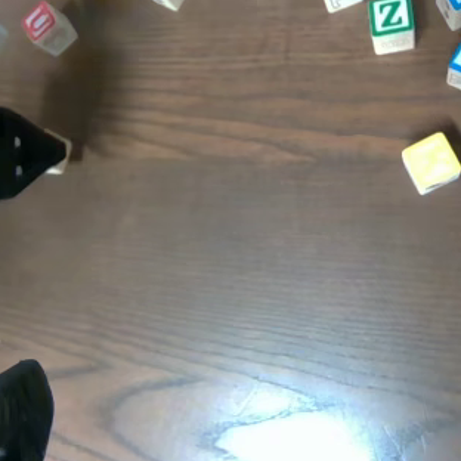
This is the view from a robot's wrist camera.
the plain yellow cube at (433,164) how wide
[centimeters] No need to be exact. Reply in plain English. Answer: In reality, the plain yellow cube at (433,164) is 3 cm wide.
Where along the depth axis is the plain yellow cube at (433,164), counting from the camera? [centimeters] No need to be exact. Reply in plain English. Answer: Looking through the camera, the plain yellow cube at (433,164) is about 32 cm away.
